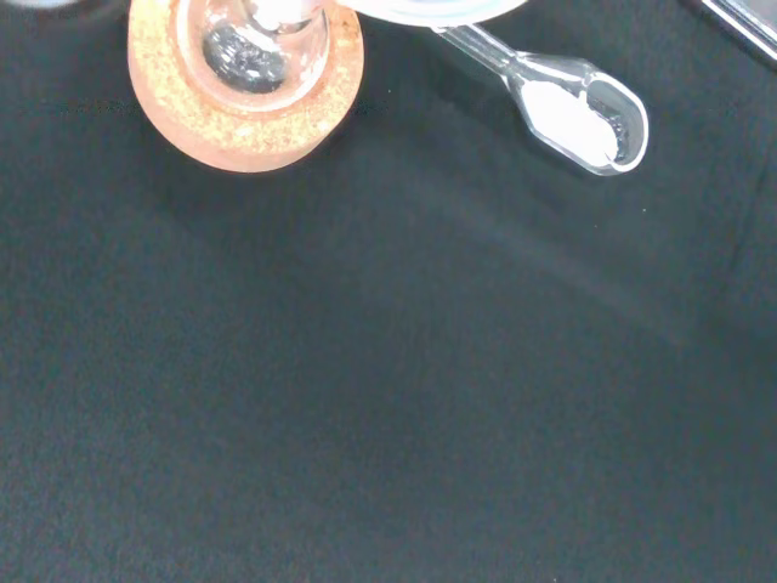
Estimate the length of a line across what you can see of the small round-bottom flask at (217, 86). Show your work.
Actual size ≈ 7.6 cm
Opposite edges: (134, 86), (358, 86)
Size in pixels = 358 - 134 = 224 px
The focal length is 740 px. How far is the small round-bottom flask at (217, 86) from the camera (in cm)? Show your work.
Depth = focal length · actual size / size in pixels = 740 · 7.6 / 224 = 25.1 cm
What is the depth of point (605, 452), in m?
0.322
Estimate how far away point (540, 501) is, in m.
0.310
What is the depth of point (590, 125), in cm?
31.7
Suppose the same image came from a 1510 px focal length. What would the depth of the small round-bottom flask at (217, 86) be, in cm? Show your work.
Depth = focal length · actual size / size in pixels = 1510 · 7.6 / 224 = 51.2 cm
